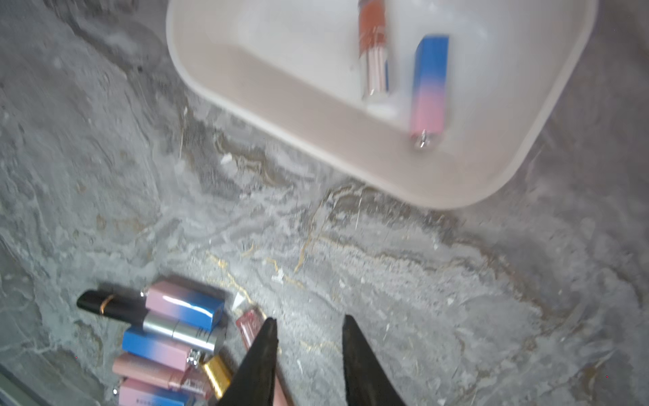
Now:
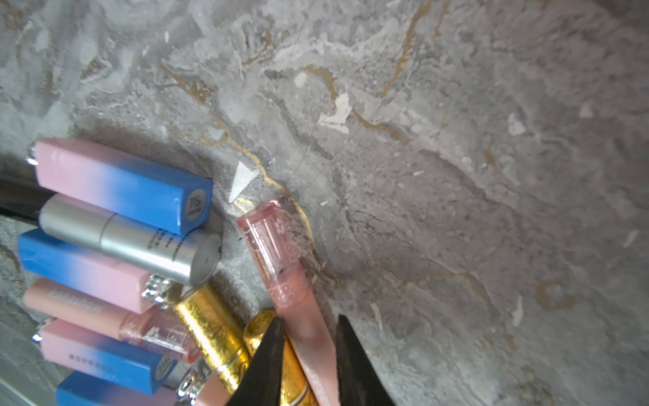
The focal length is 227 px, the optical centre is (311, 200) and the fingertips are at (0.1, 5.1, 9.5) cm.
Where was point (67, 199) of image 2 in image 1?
[157, 313]
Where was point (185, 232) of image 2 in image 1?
[212, 327]
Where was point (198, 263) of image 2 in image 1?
[217, 343]
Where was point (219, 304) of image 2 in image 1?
[223, 364]
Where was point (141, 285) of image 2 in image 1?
[187, 355]
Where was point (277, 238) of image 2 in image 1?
[253, 330]
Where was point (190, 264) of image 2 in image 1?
[214, 344]
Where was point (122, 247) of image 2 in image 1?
[183, 337]
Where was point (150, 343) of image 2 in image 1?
[185, 389]
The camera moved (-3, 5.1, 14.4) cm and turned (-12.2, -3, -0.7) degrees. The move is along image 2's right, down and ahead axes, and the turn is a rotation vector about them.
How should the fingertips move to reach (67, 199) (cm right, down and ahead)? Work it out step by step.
Same point in image 1: (157, 313)
Lens distortion: small
Corrected for the turn = (157, 313) rotated by (12.2, 3, 0.7) degrees = (183, 254)
Disparity in x = 183 − 67 = 116 px
Pixels from centre = 183 − 311 = -128 px
Depth = (focal length × move right − pixels from centre × move ahead) ÷ disparity = (227 × (-3) − (-128) × 14.4) ÷ 116 = (-681 − (-1843.2)) ÷ 116 = 1162.2 ÷ 116 = 10.0 cm
Right of the camera = (x − centre x) × depth ÷ focal length = (67 − 311) × 10.0 ÷ 227 = -10.7 cm
Down from the camera = (y − centre y) × depth ÷ focal length = (199 − 200) × 10.0 ÷ 227 = 0.0 cm
Offset = (right, down, depth) − fingertips = (-10.7, 0.0, 10.0) − (0.1, 5.1, 9.5) = (-10.8, -5.1, 0.5) cm
Between the fingers? no
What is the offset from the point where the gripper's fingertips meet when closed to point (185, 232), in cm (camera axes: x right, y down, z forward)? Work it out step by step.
Same point in image 1: (212, 327)
Lens distortion: small
Corrected for the turn = (212, 327) rotated by (12.2, 3, 0.7) degrees = (233, 267)
Disparity in x = 233 − 185 = 48 px
Pixels from centre = 233 − 311 = -78 px
Depth = (focal length × move right − pixels from centre × move ahead) ÷ disparity = (227 × (-3) − (-78) × 14.4) ÷ 48 = (-681 − (-1123.2)) ÷ 48 = 442.2 ÷ 48 = 9.2 cm
Right of the camera = (x − centre x) × depth ÷ focal length = (185 − 311) × 9.2 ÷ 227 = -5.1 cm
Down from the camera = (y − centre y) × depth ÷ focal length = (232 − 200) × 9.2 ÷ 227 = 1.3 cm
Offset = (right, down, depth) − fingertips = (-5.1, 1.3, 9.2) − (0.1, 5.1, 9.5) = (-5.2, -3.8, -0.3) cm
Between the fingers? no
